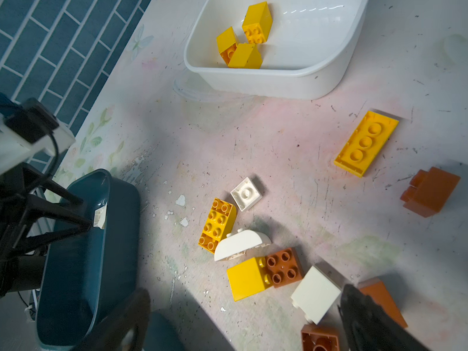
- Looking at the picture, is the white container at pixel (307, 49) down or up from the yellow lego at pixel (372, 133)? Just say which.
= up
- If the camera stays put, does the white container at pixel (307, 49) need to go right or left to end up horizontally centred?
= left
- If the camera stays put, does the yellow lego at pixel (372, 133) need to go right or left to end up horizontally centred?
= left
